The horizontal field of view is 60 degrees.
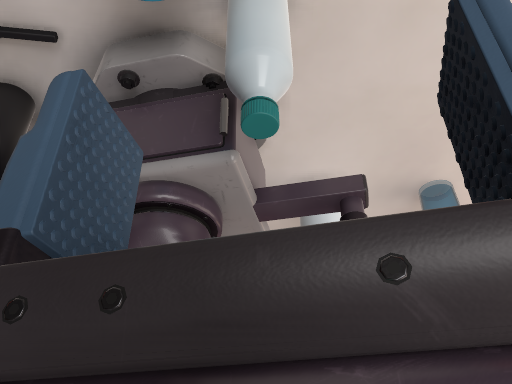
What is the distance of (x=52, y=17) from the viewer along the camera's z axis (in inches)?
19.82

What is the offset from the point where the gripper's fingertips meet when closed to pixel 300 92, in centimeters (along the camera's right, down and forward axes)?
(5.6, -10.4, 47.2)

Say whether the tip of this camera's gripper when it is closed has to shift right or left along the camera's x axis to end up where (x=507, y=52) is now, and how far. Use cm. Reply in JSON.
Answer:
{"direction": "right", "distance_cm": 4.6}

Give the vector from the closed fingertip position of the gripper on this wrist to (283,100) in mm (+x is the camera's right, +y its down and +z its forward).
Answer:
(34, -95, 484)

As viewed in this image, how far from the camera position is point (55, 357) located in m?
0.067

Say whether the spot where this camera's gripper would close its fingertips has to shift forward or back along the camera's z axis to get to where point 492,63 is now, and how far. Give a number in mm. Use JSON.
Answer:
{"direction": "back", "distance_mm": 40}

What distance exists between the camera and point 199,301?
0.066 metres

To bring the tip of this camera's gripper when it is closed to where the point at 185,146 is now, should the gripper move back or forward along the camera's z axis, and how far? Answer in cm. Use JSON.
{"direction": "forward", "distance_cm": 33.4}

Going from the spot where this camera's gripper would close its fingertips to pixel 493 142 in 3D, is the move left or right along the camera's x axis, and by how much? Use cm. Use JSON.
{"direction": "right", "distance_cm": 4.4}

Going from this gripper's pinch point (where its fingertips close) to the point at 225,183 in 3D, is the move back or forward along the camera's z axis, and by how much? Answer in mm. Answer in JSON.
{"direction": "forward", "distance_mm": 343}

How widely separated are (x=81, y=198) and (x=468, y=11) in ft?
0.329

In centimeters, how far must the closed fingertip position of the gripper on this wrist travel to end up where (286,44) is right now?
28.7

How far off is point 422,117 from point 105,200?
23.66 inches

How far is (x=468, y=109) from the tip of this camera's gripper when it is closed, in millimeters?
53

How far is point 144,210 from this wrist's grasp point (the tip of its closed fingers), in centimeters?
35.9

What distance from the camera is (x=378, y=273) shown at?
0.204 feet

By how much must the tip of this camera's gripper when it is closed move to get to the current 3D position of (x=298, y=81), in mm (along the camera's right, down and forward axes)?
(52, -115, 456)

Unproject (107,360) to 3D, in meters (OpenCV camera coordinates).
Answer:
(-0.022, 0.025, 0.065)

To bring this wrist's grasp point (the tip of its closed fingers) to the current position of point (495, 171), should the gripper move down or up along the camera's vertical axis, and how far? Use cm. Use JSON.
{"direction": "down", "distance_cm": 2.7}
